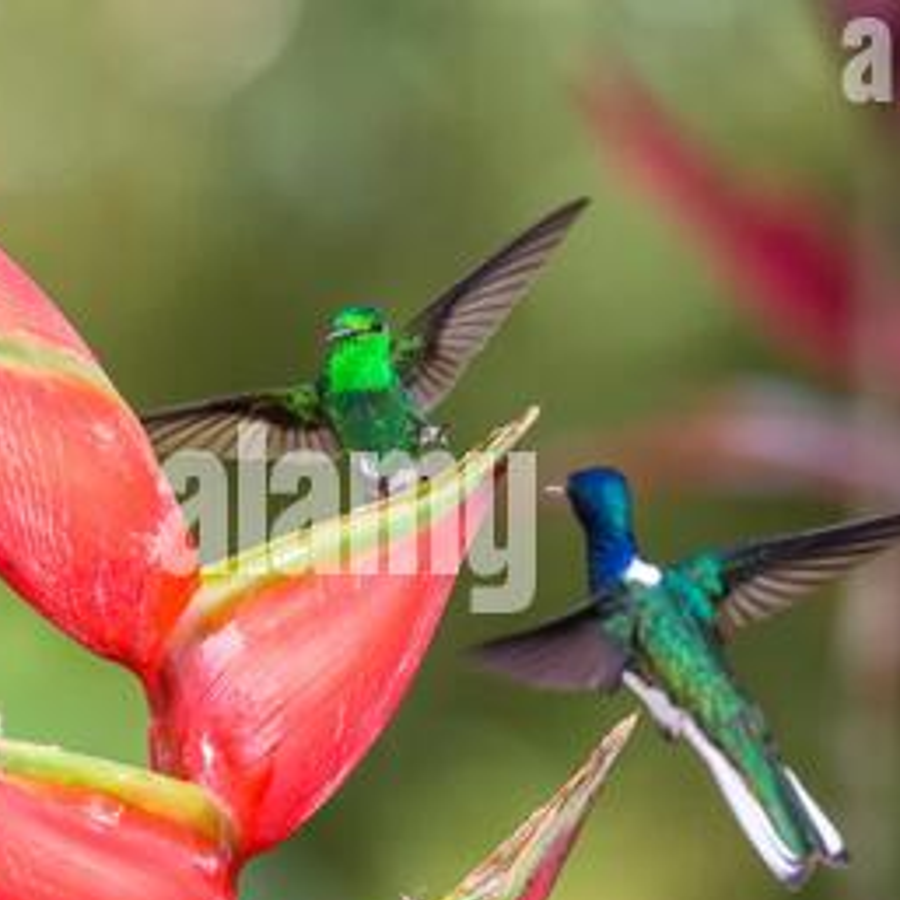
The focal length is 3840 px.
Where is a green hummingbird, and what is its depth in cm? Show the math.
Position in the image: (691, 649)
Edge pixels: (569, 481), (845, 859)
Span in the image = √((845 - 569)² + (859 - 481)²) = 468 px
Physical span ≈ 7.2 cm
Distance from the camera = focal length · physical span / span in the image = 3840 · 7.2 / 468 = 59.1 cm
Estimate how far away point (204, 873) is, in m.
0.497
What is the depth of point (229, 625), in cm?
50.6
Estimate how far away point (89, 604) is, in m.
0.496
